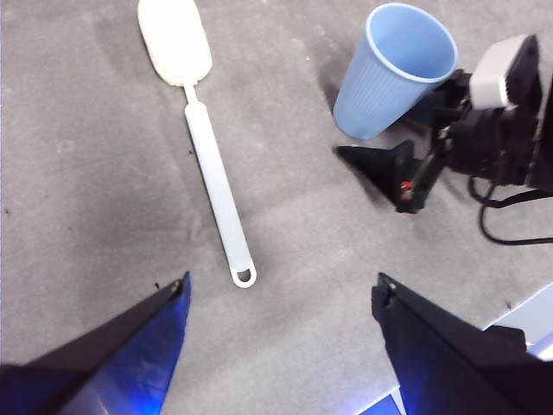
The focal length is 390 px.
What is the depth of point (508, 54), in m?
0.26
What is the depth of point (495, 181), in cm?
29.2
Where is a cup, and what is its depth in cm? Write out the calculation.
Pixel: (406, 52)
Opposite edges: (352, 59), (430, 90)
Size in pixels = √((430 − 352)² + (90 − 59)²) = 84 px
Real size ≈ 7.0 cm
Distance from the camera = focal length × real size ÷ size in pixels = 390 × 7.0 ÷ 84 = 32.5 cm
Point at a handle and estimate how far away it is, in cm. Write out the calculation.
Pixel: (240, 264)
Opposite edges: (191, 100), (247, 287)
Size in pixels = √((247 − 191)² + (287 − 100)²) = 195 px
Real size ≈ 17.0 cm
Distance from the camera = focal length × real size ÷ size in pixels = 390 × 17.0 ÷ 195 = 34.0 cm
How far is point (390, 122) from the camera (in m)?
0.38
